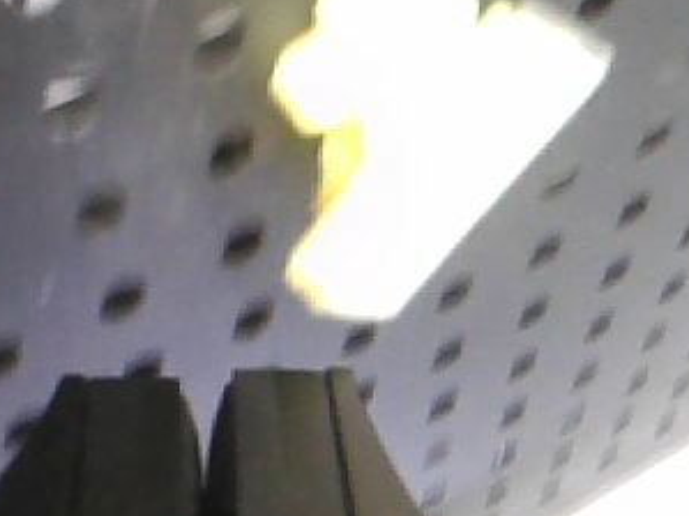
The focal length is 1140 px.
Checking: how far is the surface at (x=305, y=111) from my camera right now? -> 11.8 cm
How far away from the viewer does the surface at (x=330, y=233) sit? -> 12.1 cm
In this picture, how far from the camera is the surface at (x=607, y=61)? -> 15.0 cm
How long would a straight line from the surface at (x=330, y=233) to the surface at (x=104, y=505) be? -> 4.4 cm
